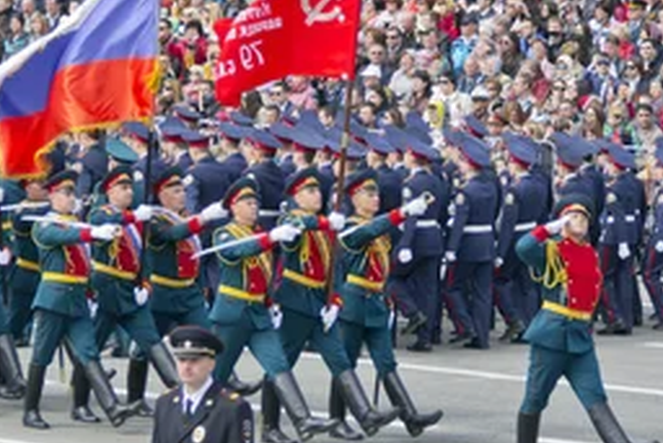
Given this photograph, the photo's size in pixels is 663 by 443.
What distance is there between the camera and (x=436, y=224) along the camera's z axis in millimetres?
20136

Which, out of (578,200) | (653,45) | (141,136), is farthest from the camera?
(653,45)

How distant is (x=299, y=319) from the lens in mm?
16112

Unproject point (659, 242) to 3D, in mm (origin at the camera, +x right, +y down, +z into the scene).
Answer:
(2479, 158, 21495)

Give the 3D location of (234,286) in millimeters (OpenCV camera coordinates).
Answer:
(-538, 358, 15813)

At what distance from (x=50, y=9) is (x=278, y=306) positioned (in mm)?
15538

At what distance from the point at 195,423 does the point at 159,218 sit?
579cm

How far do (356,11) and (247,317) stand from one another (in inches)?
72.3

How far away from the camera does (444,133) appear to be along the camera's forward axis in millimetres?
22051

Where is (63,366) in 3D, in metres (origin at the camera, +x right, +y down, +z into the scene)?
(-1.73, 0.94, 18.50)

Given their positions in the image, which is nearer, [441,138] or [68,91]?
[68,91]

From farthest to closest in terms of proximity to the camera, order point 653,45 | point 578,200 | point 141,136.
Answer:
point 653,45 → point 141,136 → point 578,200

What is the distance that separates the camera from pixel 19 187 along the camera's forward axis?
18.8 metres

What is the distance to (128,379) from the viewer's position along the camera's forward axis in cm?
1742

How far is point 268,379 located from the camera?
16.1 meters

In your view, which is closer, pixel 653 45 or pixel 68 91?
pixel 68 91

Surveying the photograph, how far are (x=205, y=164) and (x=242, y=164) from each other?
0.99ft

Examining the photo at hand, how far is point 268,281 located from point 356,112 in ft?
23.3

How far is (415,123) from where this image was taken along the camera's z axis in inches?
846

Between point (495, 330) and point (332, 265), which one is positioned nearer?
point (332, 265)

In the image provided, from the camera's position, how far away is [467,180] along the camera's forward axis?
67.7 feet

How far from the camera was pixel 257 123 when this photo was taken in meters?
22.4

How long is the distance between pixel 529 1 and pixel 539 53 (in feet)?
5.43
